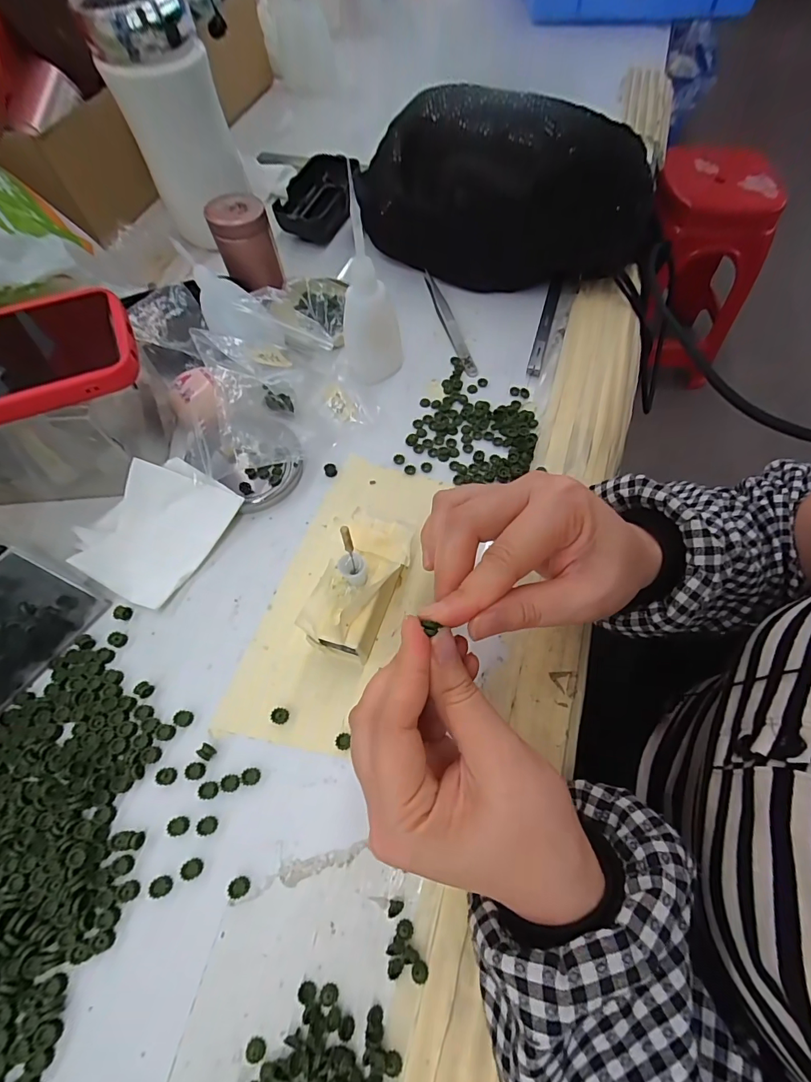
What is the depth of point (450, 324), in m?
0.369
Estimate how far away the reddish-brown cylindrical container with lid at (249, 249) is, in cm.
34.6
